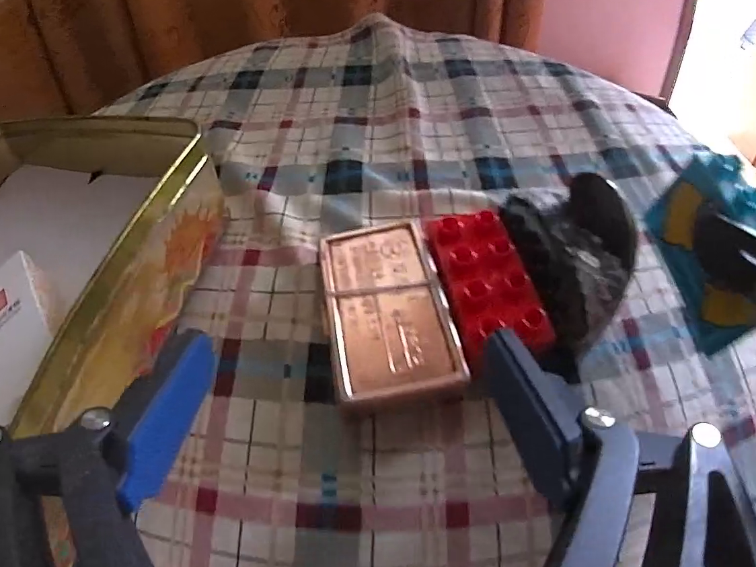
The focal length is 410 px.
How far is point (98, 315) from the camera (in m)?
0.109
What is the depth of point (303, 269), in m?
0.174
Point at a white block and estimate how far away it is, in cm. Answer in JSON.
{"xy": [17, 310], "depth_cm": 12.1}
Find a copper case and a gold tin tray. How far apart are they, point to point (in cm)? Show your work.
Copper case: at (394, 334), depth ≈ 13.3 cm
Gold tin tray: at (136, 288), depth ≈ 12.9 cm
Offset across the image ≈ 9.0 cm
Depth offset = 13.3 − 12.9 = 0.4 cm
Straight-line distance = √(offset across the image² + depth offset²) = √(9.0² + 0.4²) = 9.0 cm
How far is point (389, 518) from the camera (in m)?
0.105
